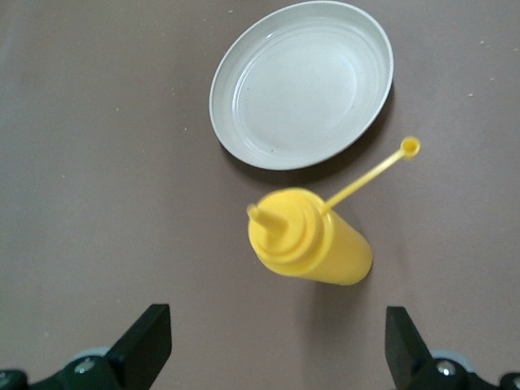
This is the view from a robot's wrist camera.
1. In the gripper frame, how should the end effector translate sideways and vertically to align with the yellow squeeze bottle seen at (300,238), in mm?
8 millimeters right; 29 millimeters up
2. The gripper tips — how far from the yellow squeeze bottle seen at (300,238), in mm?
37 millimeters
